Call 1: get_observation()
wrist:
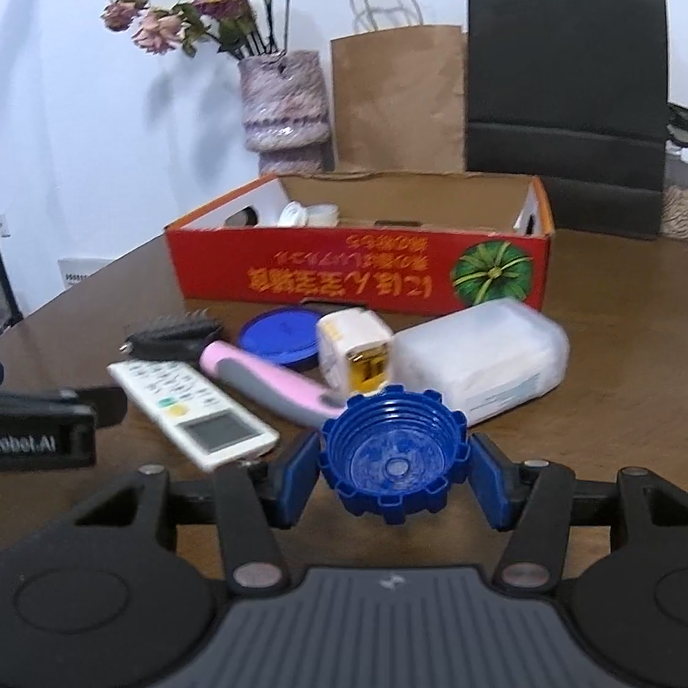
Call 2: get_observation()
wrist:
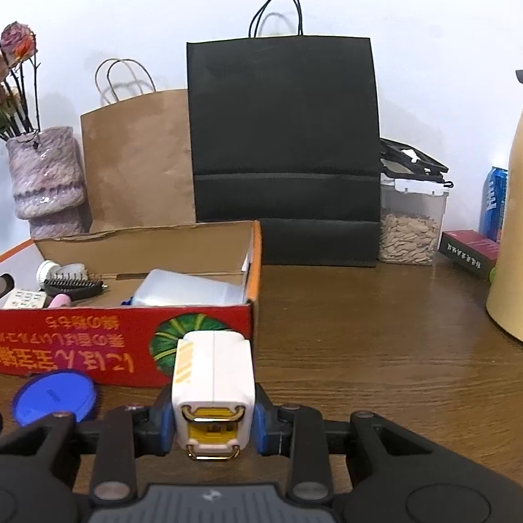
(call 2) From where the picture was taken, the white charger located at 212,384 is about twelve centimetres away.
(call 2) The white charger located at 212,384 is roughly three centimetres across.
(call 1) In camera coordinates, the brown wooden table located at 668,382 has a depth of twenty-six centimetres.
